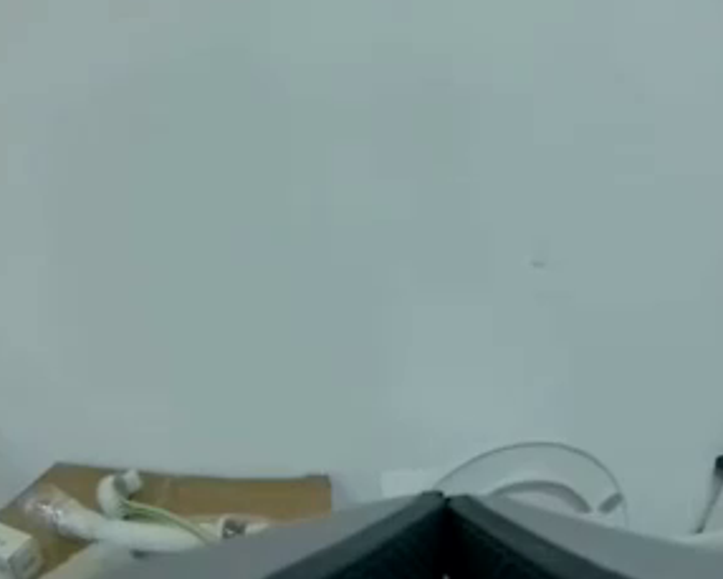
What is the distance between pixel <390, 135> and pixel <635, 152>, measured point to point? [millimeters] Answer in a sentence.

A straight line from pixel <390, 135> to pixel <635, 152> would be 479 mm long.

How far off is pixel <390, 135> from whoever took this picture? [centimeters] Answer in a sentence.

In camera coordinates, pixel <390, 135> has a depth of 61.4 cm.

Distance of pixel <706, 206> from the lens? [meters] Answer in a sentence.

In this image, the depth of pixel <706, 206> is roughly 0.602 m.

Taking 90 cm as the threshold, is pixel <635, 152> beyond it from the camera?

no

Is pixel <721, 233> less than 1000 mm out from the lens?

yes

